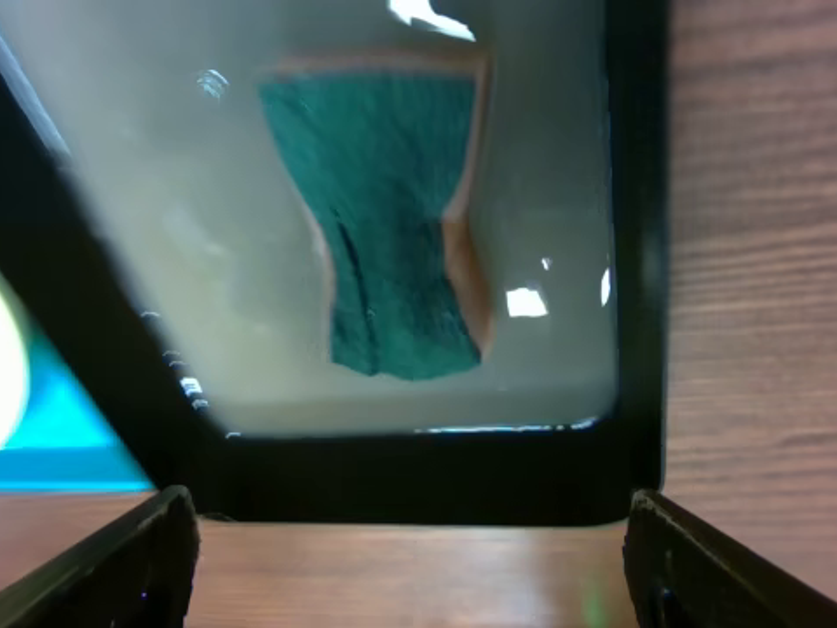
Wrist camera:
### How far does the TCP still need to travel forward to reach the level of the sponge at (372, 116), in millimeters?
Approximately 70 mm

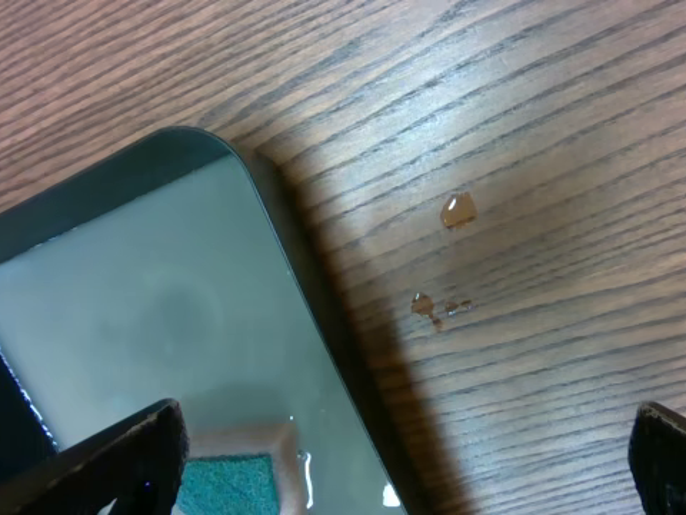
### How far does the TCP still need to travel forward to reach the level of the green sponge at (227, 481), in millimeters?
Approximately 64 mm

